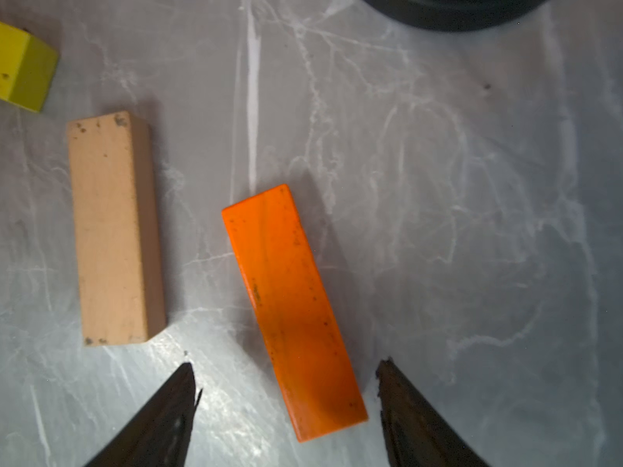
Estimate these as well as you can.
Operator: Figure out the distance from the fingertips to the flat orange block @ (294, 312). Answer in centimetres.
Robot: I'd put it at 2.2 cm.
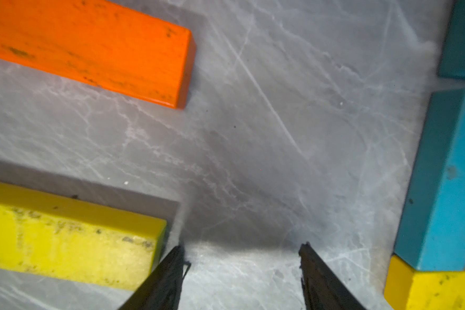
Operator: Figure out the distance from the fingertips to the flat yellow wooden bar. Answer in centimetres.
Robot: I'd put it at 7.7 cm.
